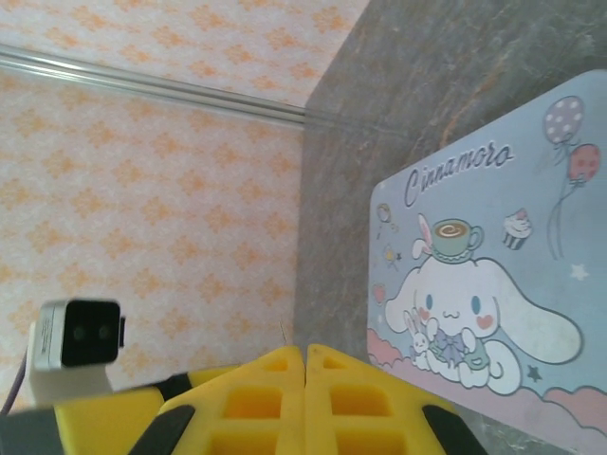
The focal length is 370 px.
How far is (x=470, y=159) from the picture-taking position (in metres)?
0.179

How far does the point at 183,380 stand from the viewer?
0.265 m

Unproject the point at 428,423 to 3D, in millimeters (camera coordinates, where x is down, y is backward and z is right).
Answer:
(31, -58, 19)

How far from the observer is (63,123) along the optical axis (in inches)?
27.96

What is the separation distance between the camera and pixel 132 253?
0.707 m

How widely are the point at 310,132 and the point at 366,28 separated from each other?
0.251 meters

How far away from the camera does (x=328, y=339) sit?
0.526m

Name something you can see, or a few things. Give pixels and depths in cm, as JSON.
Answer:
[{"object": "key", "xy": [283, 330], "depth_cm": 76.1}]

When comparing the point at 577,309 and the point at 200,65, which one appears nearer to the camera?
the point at 577,309

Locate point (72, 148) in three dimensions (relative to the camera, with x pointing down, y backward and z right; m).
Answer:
(-0.146, -0.708, -0.452)

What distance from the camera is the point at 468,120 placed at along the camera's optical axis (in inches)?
11.67

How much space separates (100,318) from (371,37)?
1.519 feet

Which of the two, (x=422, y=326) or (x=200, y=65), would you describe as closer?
(x=422, y=326)

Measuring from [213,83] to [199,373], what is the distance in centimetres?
65.5

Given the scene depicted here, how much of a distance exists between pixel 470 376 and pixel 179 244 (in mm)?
660

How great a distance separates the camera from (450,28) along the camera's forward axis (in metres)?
0.331

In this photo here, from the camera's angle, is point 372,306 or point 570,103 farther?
point 372,306

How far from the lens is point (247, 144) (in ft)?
2.693
